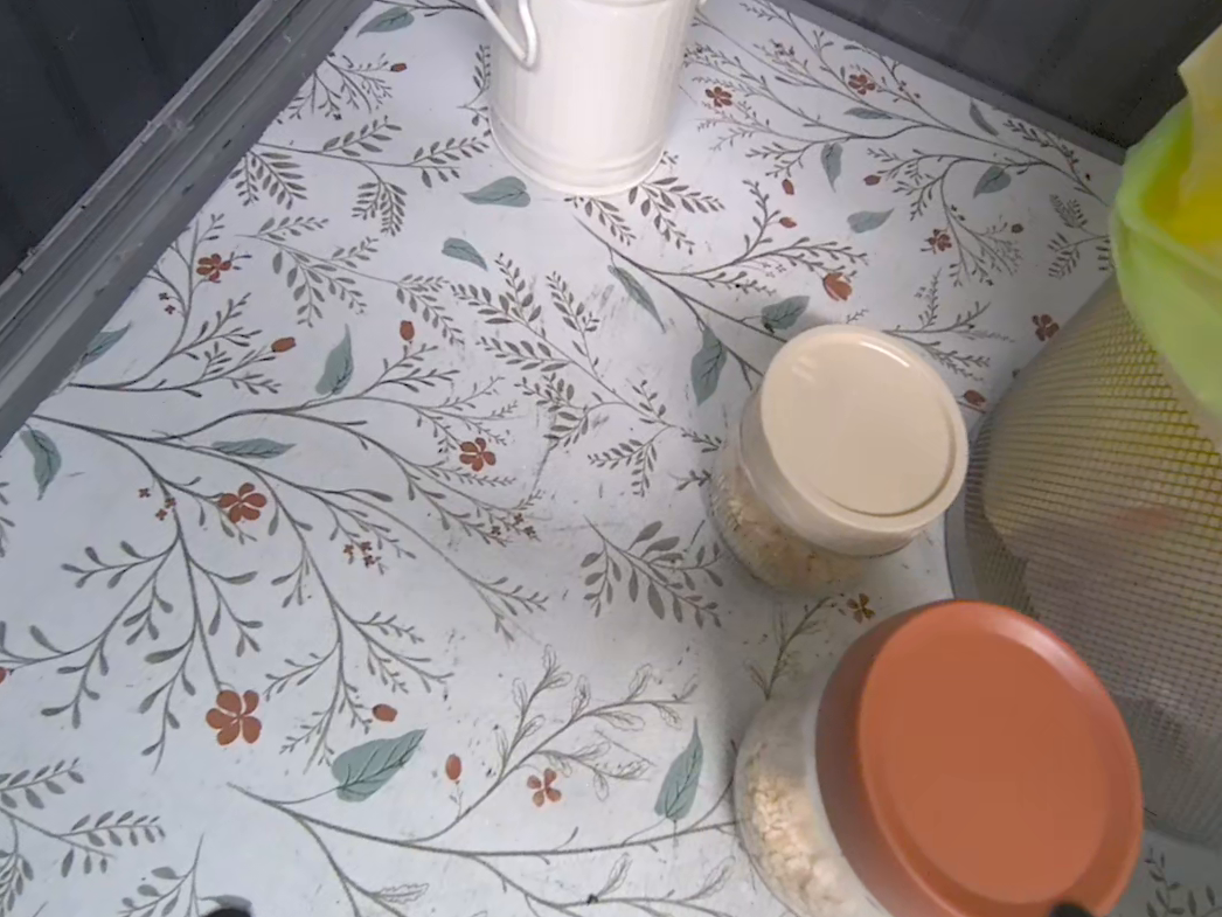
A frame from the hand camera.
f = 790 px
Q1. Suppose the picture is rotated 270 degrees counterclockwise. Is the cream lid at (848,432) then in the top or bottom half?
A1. bottom

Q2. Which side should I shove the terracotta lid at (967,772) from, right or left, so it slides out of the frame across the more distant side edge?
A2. right

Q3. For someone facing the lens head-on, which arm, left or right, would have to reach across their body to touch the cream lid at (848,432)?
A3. right

